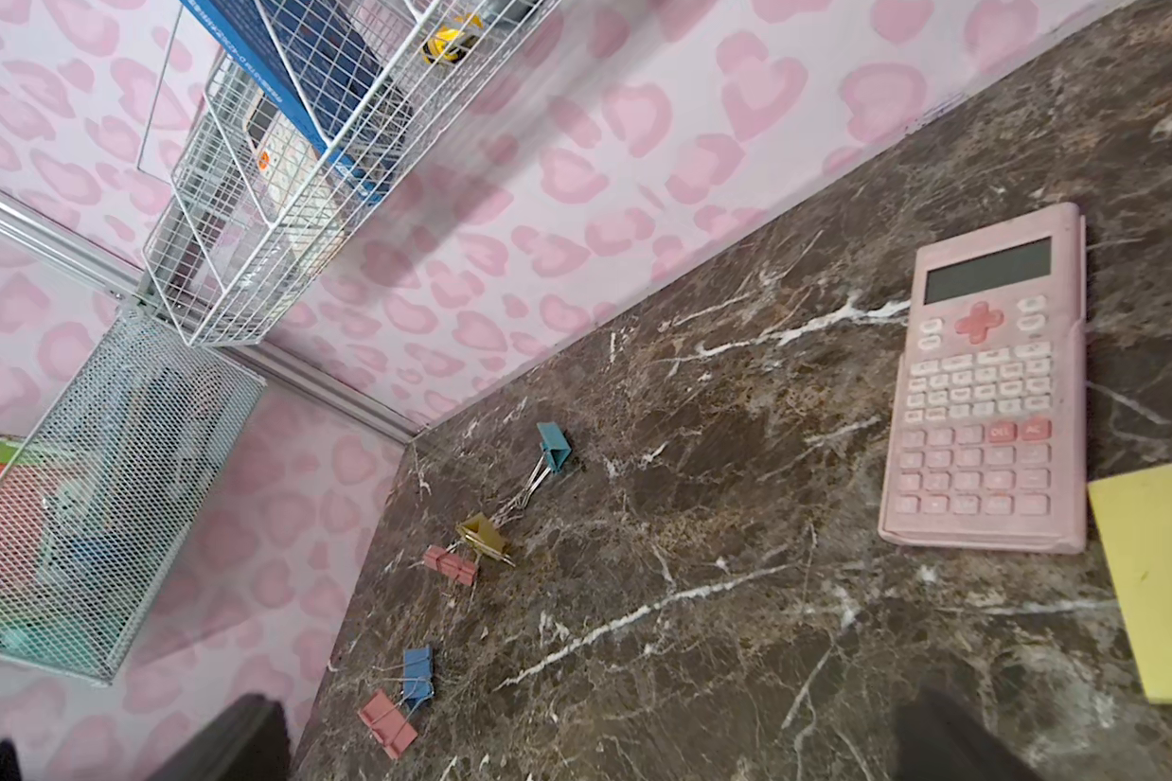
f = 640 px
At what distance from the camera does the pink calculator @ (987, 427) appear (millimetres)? 289 millimeters
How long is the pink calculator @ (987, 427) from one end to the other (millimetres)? 161 millimeters
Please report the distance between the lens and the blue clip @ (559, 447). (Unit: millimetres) 588 millimeters
